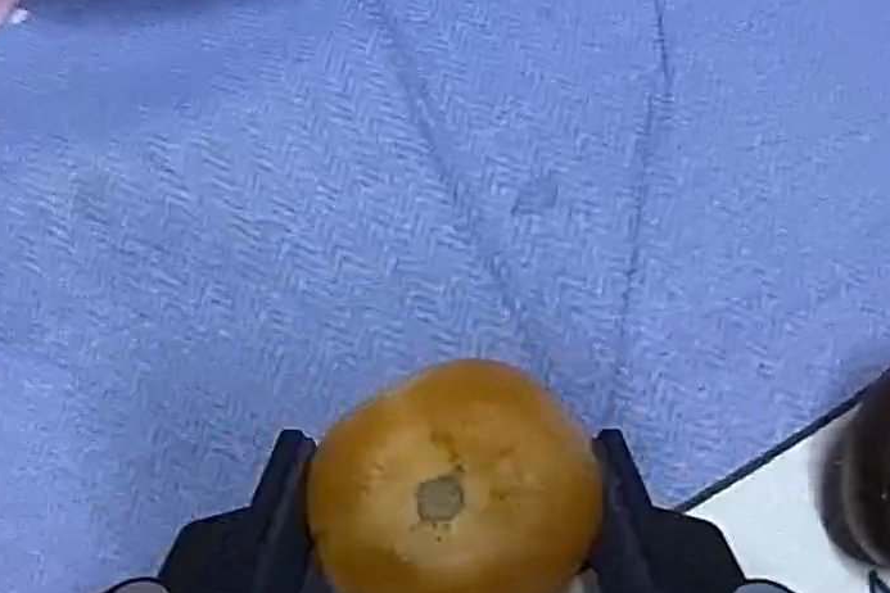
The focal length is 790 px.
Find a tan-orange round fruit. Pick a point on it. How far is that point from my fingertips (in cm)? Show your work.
Where the fingertips would meet: at (446, 465), depth ≈ 13.1 cm
Tan-orange round fruit: at (455, 494), depth ≈ 10.2 cm
Forward = object depth - fingertip depth = 10.2 - 13.1 = -2.9 cm
Right of the fingertips ≈ 0.1 cm
Down from the fingertips ≈ -0.4 cm
Straight-line distance = √(forward² + right² + down²) = √((-2.9)² + 0.1² + (-0.4)²) = 2.9 cm
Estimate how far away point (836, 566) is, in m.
0.12
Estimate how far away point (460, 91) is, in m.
0.16
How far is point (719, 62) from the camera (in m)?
0.16
